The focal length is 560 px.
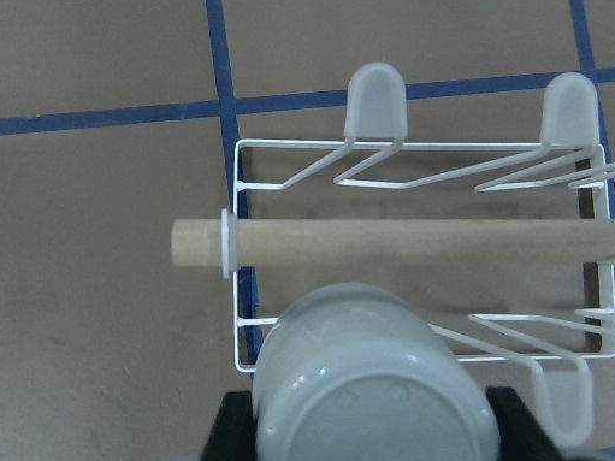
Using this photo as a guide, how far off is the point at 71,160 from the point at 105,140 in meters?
0.02

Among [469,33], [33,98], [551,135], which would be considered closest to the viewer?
[551,135]

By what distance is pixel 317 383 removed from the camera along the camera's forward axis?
0.432 ft

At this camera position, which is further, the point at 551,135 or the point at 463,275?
the point at 463,275

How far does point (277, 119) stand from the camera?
0.34 m

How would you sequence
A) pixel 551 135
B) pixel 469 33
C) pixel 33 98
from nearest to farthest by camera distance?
pixel 551 135, pixel 33 98, pixel 469 33

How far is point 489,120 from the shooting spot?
347 millimetres

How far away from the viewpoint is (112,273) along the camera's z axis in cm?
32.4

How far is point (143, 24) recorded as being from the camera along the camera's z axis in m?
0.34

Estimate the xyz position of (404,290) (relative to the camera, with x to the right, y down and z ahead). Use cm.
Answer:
(5.9, 3.6, 33.6)

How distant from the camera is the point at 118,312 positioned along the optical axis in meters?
0.32

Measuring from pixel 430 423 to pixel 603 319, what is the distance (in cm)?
25.9

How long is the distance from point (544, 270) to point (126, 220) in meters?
0.25

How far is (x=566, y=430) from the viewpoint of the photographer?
18.1cm

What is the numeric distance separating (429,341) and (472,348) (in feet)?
0.68

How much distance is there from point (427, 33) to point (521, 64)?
0.210 ft

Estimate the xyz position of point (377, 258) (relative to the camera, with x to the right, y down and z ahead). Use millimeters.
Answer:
(21, 8, 166)

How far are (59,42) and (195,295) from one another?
16.9 centimetres

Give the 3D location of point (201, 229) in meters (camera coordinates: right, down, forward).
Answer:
(-0.030, 0.000, 0.159)

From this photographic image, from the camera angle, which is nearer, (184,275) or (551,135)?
(551,135)

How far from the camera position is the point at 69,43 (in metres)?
0.33

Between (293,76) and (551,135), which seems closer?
(551,135)

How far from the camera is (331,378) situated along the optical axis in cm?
13.2
